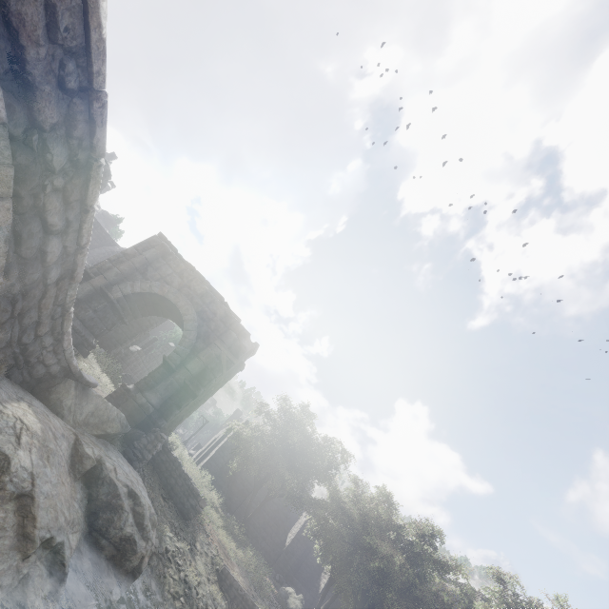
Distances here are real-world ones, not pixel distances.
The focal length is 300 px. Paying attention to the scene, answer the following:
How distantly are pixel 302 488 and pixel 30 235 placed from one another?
22.1 m

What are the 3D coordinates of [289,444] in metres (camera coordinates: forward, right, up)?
(20.84, -1.01, -9.61)

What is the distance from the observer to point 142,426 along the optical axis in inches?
453

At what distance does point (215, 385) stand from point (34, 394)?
5630 millimetres

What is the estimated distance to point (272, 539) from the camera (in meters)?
26.1

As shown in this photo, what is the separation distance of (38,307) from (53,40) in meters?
3.63

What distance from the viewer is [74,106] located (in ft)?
9.22

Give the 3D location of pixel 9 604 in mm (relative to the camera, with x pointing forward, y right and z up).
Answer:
(4109, -3987, -4052)

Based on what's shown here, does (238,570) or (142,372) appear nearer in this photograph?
(238,570)

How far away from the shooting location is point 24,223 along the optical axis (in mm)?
3338

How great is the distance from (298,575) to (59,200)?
1512 inches

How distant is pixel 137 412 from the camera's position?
37.8 ft

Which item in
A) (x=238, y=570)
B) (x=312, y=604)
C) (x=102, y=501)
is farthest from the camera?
(x=312, y=604)

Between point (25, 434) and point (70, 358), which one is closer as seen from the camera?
point (25, 434)

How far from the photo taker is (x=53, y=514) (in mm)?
4703

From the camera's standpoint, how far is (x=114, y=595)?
605 centimetres

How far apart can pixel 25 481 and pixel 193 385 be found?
28.5 ft

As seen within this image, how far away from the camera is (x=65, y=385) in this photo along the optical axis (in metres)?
6.61

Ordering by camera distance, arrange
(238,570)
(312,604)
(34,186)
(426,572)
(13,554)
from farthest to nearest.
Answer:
(312,604)
(426,572)
(238,570)
(13,554)
(34,186)

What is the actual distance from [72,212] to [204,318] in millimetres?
10886

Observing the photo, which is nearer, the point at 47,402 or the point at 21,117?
the point at 21,117

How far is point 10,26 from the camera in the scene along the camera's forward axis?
7.01ft

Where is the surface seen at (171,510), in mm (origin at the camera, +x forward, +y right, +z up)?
(10609, -4625, -7178)
